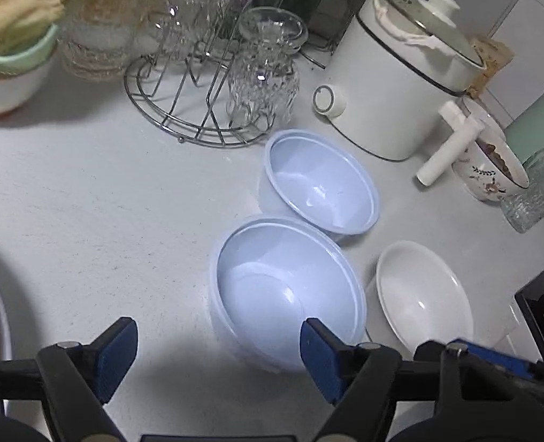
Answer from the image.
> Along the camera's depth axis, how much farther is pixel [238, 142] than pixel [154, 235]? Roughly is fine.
11 centimeters
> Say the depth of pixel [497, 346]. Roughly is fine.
41 centimeters
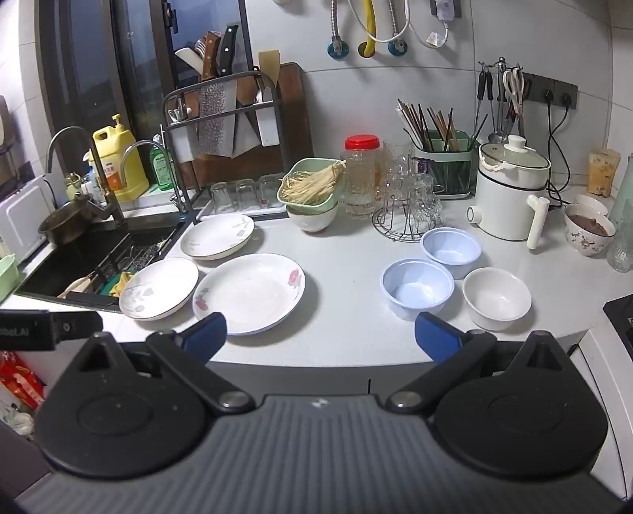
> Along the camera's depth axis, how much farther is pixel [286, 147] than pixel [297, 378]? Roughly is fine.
26 centimeters
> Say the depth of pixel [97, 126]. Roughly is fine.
89 centimeters
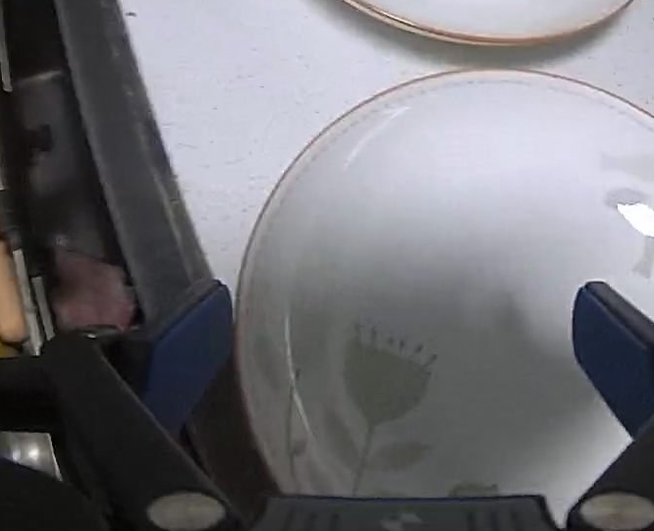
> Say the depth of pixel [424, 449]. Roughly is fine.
23 centimeters
